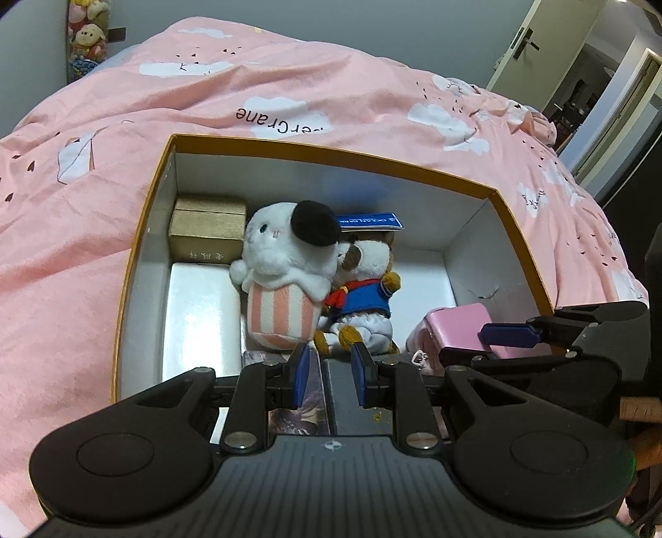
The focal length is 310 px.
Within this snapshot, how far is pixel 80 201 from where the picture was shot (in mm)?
182

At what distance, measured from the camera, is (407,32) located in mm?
1351

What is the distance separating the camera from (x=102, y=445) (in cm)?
4.6

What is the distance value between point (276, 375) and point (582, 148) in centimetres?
357.4

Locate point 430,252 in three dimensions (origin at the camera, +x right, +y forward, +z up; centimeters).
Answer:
(11.3, 34.2, 2.5)

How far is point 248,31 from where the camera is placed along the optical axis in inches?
27.70

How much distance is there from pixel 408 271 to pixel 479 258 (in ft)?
0.25

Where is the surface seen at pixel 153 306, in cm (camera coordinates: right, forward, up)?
(-11.3, 17.2, -2.1)

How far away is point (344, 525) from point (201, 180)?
232mm

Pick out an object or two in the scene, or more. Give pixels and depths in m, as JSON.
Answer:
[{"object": "white box", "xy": [202, 314], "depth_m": 0.206}, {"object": "pink case", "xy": [455, 326], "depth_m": 0.242}, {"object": "orange-rimmed box", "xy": [330, 153], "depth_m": 0.216}, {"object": "gold box", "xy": [207, 232], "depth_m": 0.208}, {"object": "black ear", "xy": [315, 223], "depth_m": 0.202}, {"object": "blue tag", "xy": [368, 221], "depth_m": 0.249}]

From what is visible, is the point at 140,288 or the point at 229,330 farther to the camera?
the point at 229,330

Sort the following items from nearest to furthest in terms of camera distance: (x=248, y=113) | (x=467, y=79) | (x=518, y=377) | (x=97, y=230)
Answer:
(x=518, y=377) < (x=97, y=230) < (x=248, y=113) < (x=467, y=79)

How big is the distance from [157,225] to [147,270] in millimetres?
32

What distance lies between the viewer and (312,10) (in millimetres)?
1219

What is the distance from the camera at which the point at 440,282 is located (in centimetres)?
32.3

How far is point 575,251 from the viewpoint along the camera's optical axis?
0.46m

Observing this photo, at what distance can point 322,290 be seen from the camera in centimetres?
21.8

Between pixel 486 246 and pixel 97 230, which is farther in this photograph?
pixel 486 246
